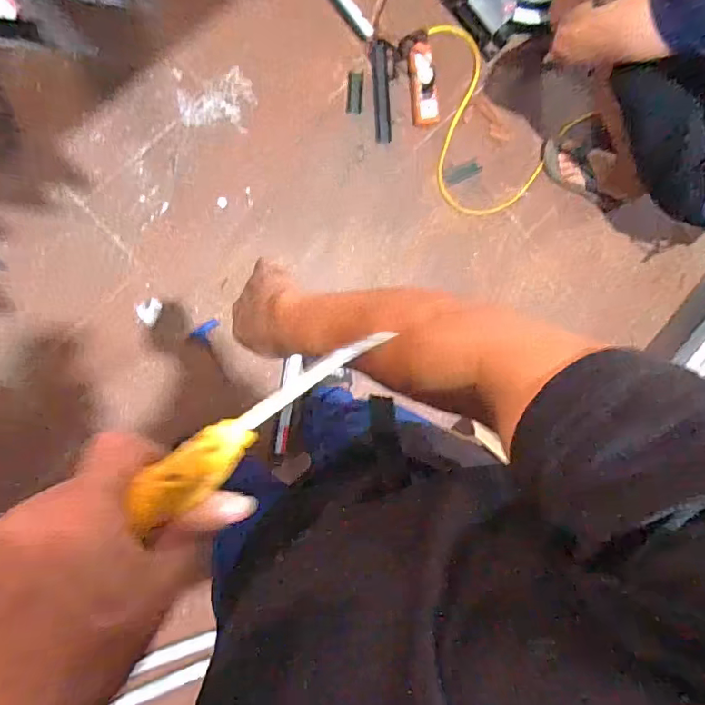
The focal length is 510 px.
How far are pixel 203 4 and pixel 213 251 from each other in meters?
0.56

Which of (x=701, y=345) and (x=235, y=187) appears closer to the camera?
(x=235, y=187)

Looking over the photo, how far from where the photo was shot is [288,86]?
1.25 meters

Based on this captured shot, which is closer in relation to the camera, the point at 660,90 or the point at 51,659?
the point at 51,659

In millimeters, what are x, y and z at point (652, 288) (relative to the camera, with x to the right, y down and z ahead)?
(860, -184, 1469)

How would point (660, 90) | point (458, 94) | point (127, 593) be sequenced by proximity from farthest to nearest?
point (458, 94) → point (660, 90) → point (127, 593)

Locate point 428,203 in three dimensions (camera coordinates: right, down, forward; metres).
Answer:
(0.198, -0.387, 1.336)

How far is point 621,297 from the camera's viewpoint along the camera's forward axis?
146.1cm

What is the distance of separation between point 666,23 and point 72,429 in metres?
1.67

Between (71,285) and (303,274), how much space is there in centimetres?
55.5

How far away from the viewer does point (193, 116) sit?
3.926 feet

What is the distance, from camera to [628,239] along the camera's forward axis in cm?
141.7

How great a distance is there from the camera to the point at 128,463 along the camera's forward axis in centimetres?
23.2

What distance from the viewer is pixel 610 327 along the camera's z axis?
1.47 meters

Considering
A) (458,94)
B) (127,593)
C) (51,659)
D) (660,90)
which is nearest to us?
(51,659)

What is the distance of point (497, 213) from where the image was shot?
1.37m

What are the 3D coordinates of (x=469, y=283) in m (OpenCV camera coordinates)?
(0.310, -0.182, 1.362)

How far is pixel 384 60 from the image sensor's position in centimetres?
128.6

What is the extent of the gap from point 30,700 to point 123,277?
1.15 m

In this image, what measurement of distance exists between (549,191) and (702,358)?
0.61 m

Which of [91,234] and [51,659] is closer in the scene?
[51,659]

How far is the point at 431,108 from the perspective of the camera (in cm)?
128.9

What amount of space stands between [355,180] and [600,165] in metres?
0.64
